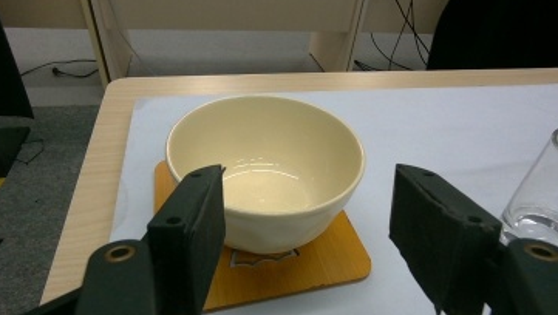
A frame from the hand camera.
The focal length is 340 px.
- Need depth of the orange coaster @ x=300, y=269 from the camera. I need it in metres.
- approx. 0.214 metres
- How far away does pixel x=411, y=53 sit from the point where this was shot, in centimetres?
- approx. 232.8 centimetres
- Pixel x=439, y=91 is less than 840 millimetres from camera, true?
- yes
